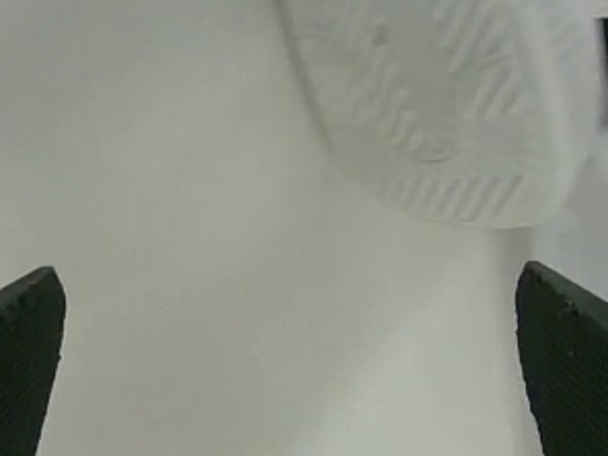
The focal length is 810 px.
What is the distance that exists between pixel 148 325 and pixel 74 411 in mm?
30

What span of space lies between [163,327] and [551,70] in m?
0.13

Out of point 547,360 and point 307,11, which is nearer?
point 547,360

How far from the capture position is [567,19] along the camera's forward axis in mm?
194

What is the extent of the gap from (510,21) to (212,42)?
0.273 ft

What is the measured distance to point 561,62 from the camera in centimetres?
19.8

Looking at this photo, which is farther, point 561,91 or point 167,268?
point 167,268

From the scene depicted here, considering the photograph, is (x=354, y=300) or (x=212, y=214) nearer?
(x=212, y=214)

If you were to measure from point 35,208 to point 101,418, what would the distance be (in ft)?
0.20

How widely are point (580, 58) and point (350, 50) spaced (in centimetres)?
6.1

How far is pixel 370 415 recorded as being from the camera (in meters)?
0.28

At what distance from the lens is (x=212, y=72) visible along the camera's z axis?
22.7 cm

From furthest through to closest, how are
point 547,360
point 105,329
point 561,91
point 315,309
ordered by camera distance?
point 315,309 → point 105,329 → point 561,91 → point 547,360

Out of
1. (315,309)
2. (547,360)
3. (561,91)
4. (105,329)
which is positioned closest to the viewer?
(547,360)

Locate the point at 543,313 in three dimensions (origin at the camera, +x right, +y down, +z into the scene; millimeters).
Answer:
(39, 14, 133)

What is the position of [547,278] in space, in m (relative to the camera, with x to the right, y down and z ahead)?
(0.040, 0.008, 0.134)

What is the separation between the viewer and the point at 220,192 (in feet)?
0.77

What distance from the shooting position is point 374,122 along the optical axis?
0.23 metres

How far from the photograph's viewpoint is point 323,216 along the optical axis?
0.26 m

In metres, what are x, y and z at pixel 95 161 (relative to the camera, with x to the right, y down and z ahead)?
(-0.056, -0.018, 0.213)

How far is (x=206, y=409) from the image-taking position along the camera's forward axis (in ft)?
0.80

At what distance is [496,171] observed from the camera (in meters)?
0.21

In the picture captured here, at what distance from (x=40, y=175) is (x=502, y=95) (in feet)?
0.39
